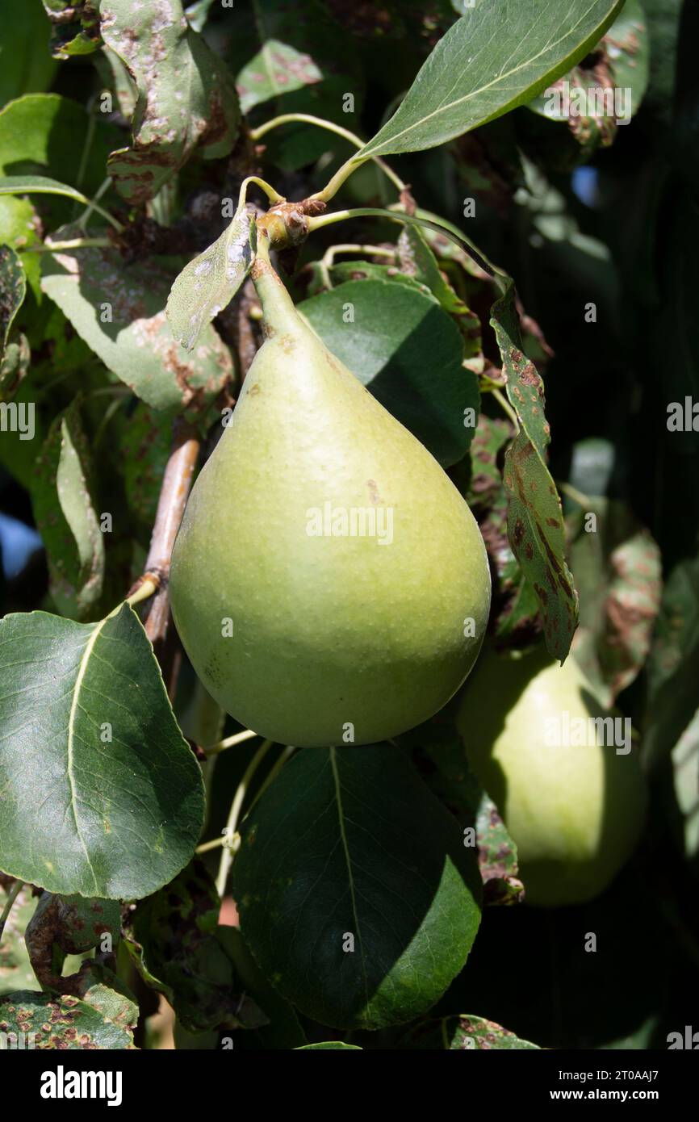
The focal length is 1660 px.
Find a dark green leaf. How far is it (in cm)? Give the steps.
Pixel: (354, 886)
Edge pixels: (324, 750), (386, 1023)
Apparent size = √((386 - 324)² + (1023 - 750)²) = 280 px
True size ≈ 6.7 cm
Depth = focal length · true size / apparent size = 1660 · 6.7 / 280 = 39.7 cm
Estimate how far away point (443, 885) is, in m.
0.394
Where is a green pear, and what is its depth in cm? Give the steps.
Pixel: (325, 553)
Edge pixels: (261, 257), (359, 742)
Apparent size = √((359 - 261)² + (742 - 257)²) = 495 px
True size ≈ 10.4 cm
Depth = focal length · true size / apparent size = 1660 · 10.4 / 495 = 34.9 cm
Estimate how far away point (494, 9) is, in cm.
37.0
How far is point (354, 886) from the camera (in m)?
0.390
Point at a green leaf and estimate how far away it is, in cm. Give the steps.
Pixel: (534, 487)
Edge pixels: (507, 285), (561, 659)
Apparent size = √((561 - 507)² + (659 - 285)²) = 378 px
True size ≈ 8.2 cm
Depth = focal length · true size / apparent size = 1660 · 8.2 / 378 = 36.0 cm
